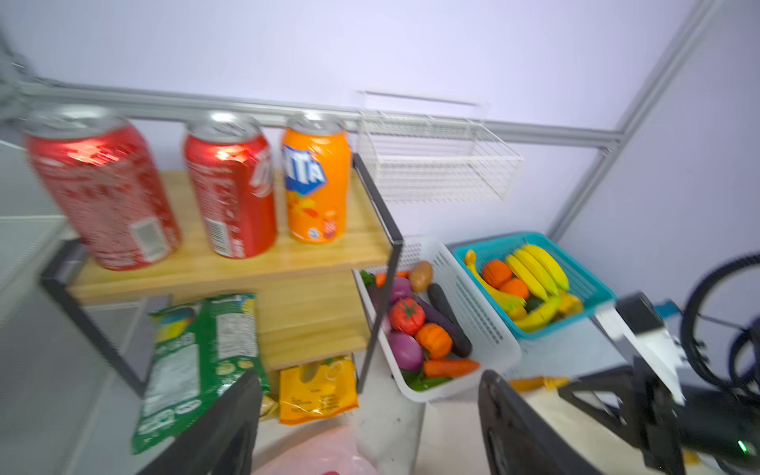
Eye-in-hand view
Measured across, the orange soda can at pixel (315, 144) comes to 58mm.
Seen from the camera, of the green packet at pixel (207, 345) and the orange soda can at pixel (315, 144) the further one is the green packet.
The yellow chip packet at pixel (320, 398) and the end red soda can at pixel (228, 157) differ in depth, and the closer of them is the end red soda can.
